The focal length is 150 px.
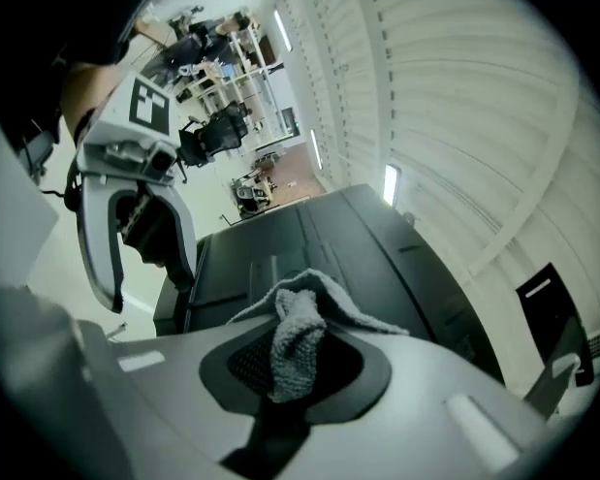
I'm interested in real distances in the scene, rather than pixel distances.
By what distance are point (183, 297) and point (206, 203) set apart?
2571mm

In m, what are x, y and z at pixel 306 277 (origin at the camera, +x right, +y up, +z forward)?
(0.005, -0.030, 0.113)

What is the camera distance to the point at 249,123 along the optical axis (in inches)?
132.49

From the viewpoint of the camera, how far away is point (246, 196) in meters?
3.62

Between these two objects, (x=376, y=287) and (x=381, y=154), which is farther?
(x=381, y=154)

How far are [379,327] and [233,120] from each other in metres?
2.54

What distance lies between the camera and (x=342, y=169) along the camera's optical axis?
11.281 ft

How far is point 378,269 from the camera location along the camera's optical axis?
0.25 m

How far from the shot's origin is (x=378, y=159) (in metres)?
1.80

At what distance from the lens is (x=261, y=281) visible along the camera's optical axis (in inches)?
7.39

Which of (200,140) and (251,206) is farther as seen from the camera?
(251,206)

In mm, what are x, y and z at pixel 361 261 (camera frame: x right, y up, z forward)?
(117, -41, 268)

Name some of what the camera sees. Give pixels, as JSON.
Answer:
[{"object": "cloth", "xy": [295, 347]}]

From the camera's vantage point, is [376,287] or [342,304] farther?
[376,287]

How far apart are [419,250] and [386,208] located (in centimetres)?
15.5

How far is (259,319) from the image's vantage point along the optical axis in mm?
90

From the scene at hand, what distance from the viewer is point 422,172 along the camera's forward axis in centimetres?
131.6

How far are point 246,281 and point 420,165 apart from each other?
2.04 m
